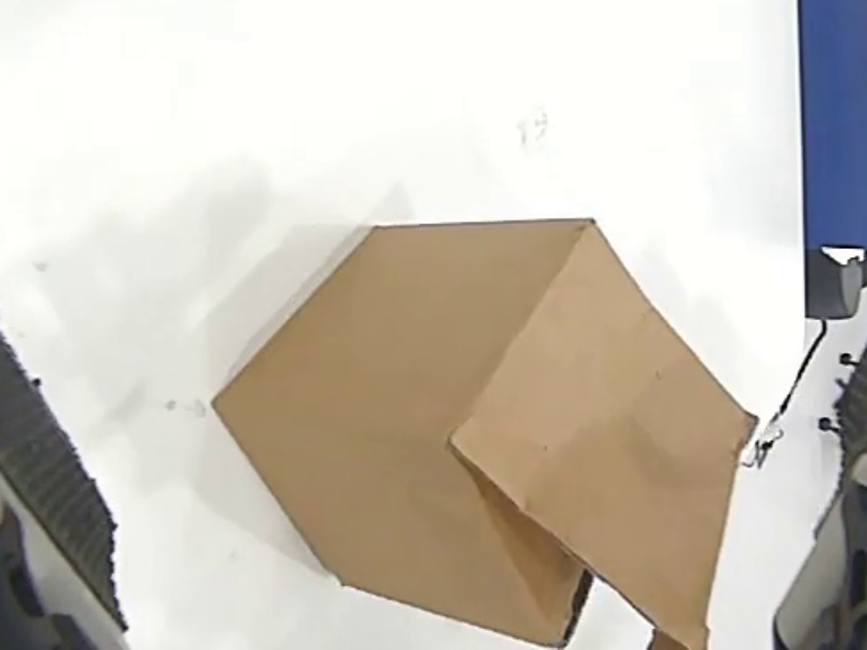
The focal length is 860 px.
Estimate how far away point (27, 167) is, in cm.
18.0
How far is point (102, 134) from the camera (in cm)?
19.4
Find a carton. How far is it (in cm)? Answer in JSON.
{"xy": [446, 430], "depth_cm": 18.2}
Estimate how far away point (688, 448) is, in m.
0.23
